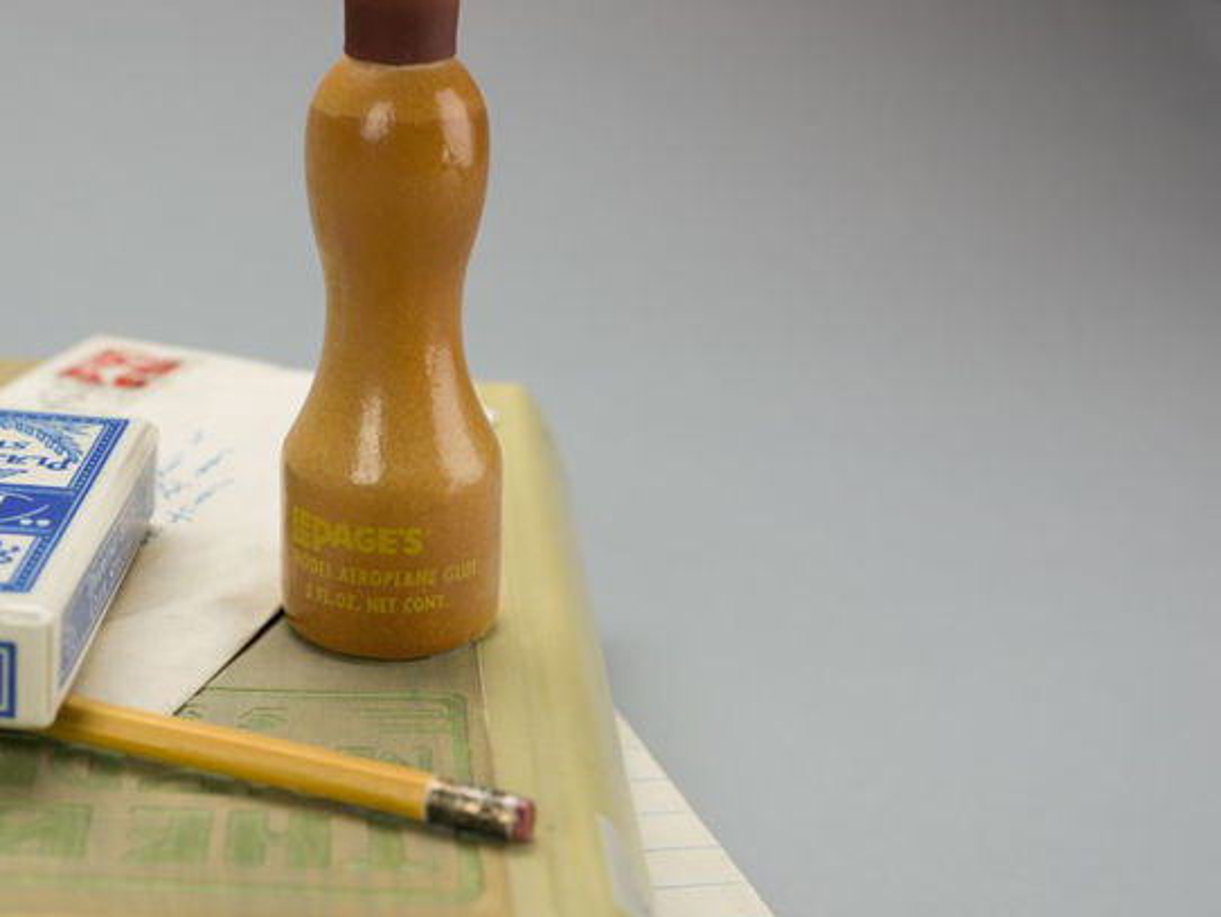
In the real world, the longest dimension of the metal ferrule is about 15 mm.
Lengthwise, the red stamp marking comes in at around 24 mm.
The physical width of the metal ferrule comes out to 6 mm.
